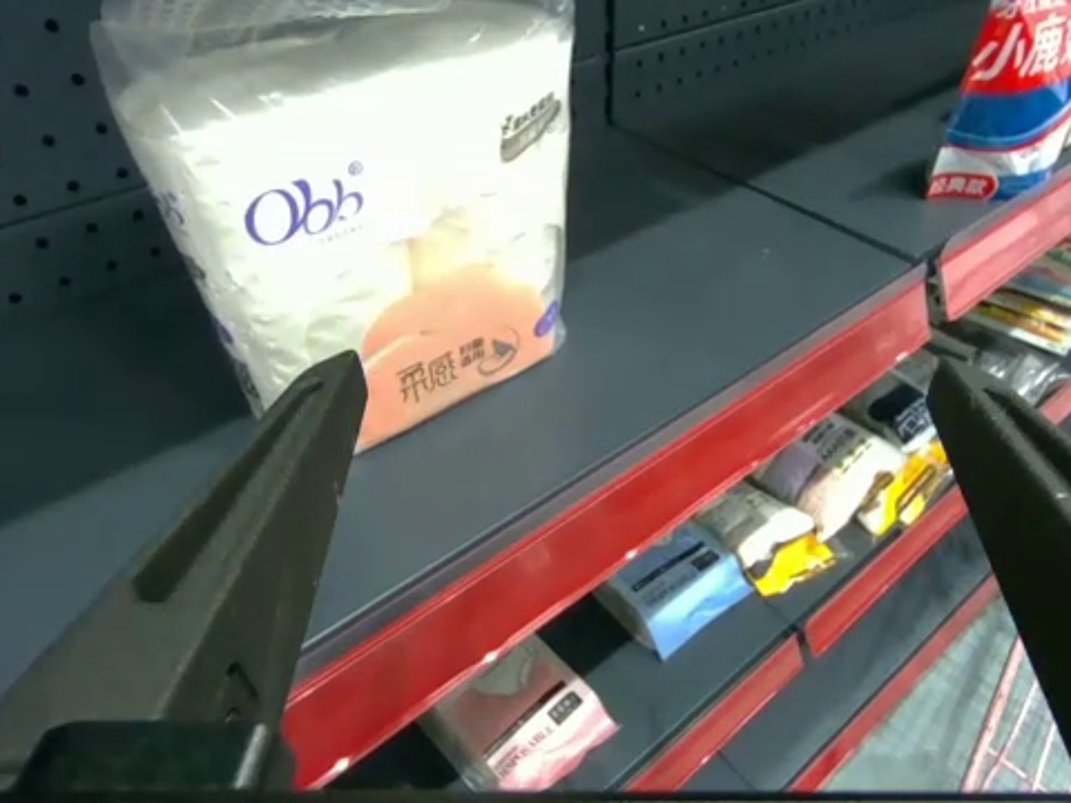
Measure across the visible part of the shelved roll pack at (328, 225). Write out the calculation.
True size ~ 15.8 cm
Edges: (168, 225), (563, 225)
Size in pixels = 563 - 168 = 395 px
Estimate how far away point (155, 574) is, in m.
0.083
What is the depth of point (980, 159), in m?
0.483
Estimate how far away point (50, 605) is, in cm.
28.8
